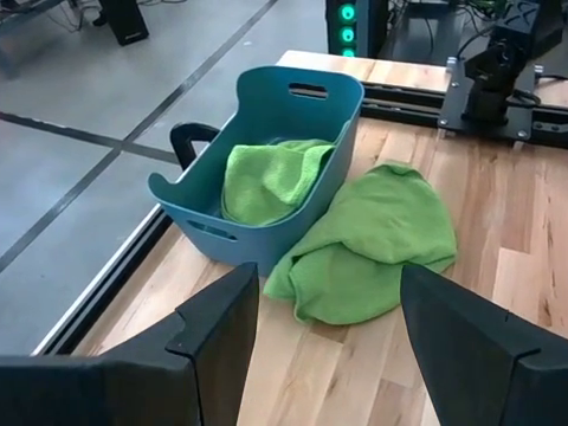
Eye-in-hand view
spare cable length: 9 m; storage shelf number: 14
Prompt: Now find how far the spot at (247,269) is from the lime green towel at (362,247).
Response: 326 mm.

Prompt: Depth reading at the lime green towel at (362,247)?
Response: 411 mm.

Prompt: Has the spot at (489,232) got more than 760 mm of space between it and the camera? Write 1 for yes and 0 for no.
Response: 0

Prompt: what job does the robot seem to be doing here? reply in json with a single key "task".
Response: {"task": "putting green cloths into a bin"}

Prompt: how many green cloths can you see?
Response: there are two green cloths.

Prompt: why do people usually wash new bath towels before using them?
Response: washing them first removes loose lint and leftover finishing chemicals, so they absorb water better.

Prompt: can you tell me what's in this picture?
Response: a gripper's dark fingers reach over a wooden tabletop with a blue-teal bin, one green cloth inside it and another lying beside it.

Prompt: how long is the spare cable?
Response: the spare cable is 9 m long.

